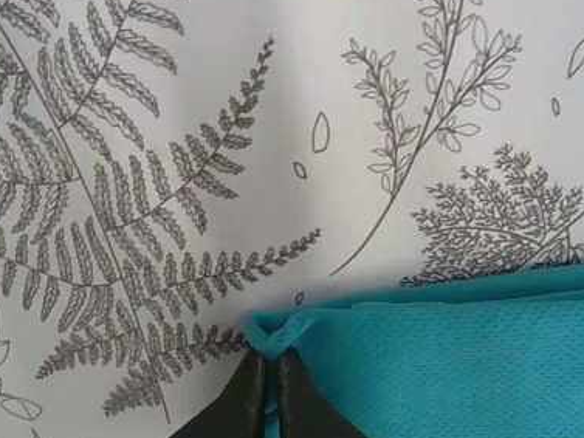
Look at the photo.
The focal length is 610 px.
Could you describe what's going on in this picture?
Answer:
A dark gripper is at the bottom edge, pinching the corner of a piece of teal fabric. The fabric lies on a white surface decorated with dark line drawings of ferns, leafy sprigs and small loose leaves.
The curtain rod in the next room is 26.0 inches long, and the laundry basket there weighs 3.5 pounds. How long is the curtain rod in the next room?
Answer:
26.0 inches
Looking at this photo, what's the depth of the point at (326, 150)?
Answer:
5.5 inches
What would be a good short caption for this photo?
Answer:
Gripper pinching teal cloth over a botanical print
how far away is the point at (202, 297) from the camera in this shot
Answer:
5.7 inches
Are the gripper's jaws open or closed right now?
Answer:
They are closed, pinching the cloth between them.
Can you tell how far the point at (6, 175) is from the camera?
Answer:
5.3 inches
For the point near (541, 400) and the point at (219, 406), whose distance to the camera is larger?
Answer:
The point near (541, 400)
